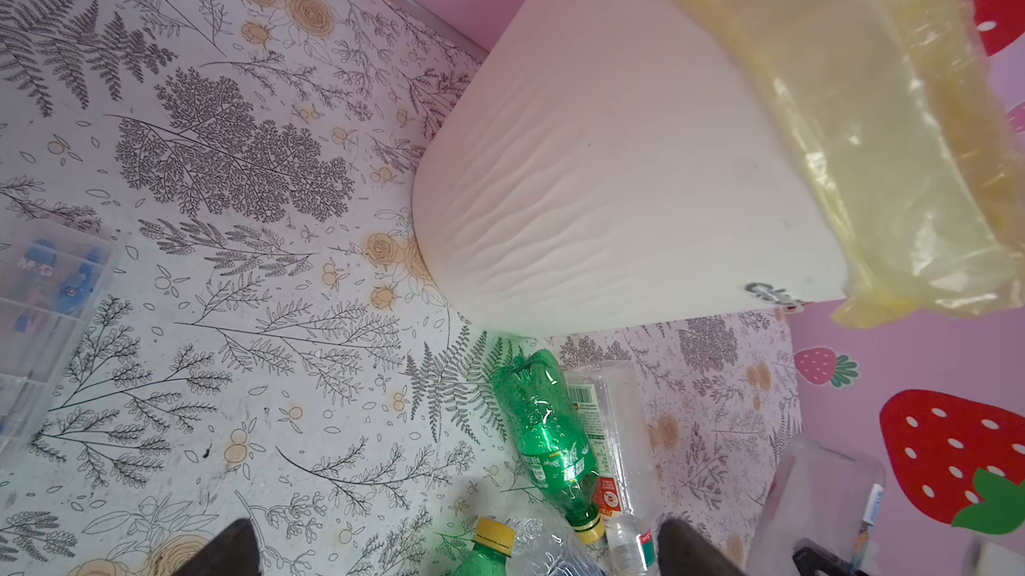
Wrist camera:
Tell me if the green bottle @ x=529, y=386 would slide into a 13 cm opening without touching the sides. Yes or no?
yes

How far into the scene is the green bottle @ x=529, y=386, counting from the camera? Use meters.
0.343 m

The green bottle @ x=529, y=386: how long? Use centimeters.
16.8 cm

